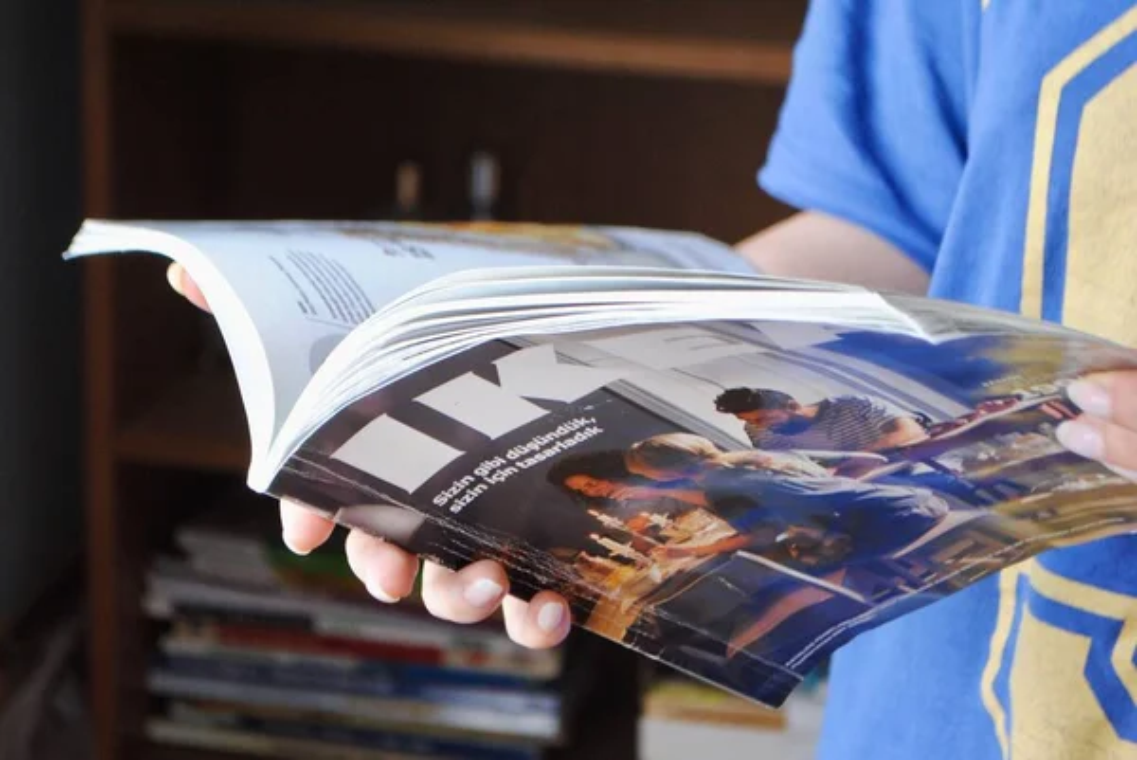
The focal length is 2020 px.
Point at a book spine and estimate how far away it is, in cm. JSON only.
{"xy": [357, 707], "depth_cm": 132.4}
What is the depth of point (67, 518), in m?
1.356
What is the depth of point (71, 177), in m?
1.287
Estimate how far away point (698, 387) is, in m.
0.719
